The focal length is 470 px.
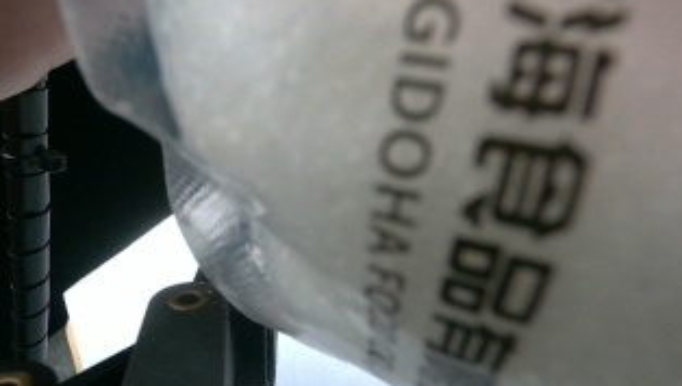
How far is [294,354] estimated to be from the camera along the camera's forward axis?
0.265 m

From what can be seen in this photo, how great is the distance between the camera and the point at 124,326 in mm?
326

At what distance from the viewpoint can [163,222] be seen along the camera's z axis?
40.2 cm

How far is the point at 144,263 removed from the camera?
1.213 feet

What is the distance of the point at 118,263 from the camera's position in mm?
382
